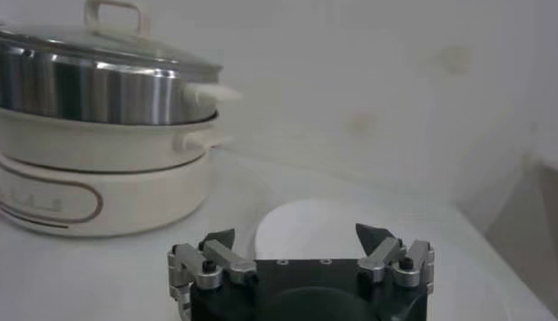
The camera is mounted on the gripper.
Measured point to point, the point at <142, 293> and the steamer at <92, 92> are 209 millimetres apart.
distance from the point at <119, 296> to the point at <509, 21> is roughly 802 millimetres
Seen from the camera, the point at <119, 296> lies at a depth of 294 millimetres.
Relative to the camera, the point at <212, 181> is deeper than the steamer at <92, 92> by 282 millimetres.
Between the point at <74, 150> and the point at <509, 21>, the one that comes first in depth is the point at <74, 150>.
